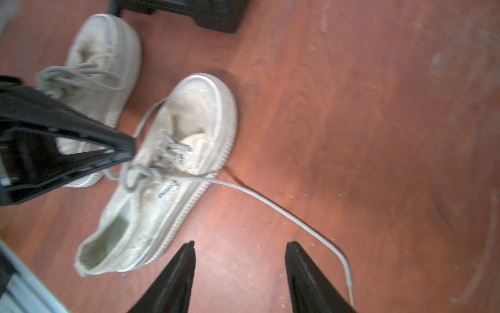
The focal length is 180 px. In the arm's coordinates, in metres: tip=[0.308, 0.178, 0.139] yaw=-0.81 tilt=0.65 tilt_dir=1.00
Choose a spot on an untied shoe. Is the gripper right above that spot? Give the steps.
Untied shoe: at (173, 173)
Going straight down, the gripper lands at: (260, 215)
Offset right in the image: about -0.093 m
Offset up in the image: about 0.046 m
Image right, in the arm's axes = (cos(yaw), sin(yaw)) = (cos(-0.81), sin(-0.81)) = (0.689, -0.724)
Image up, in the arm's axes = (-sin(yaw), cos(yaw)) = (0.724, 0.689)
Move = offset right * image right + offset up * image up = -0.093 * (0.689, -0.724) + 0.046 * (0.724, 0.689) = (-0.031, 0.099) m
Target = tip + move = (0.308, 0.178) + (-0.031, 0.099) = (0.277, 0.277) m
Length of the move = sqrt((-0.031)^2 + 0.099^2) = 0.104 m
Lined up (within 0.02 m)? 0.104 >= 0.02, so no
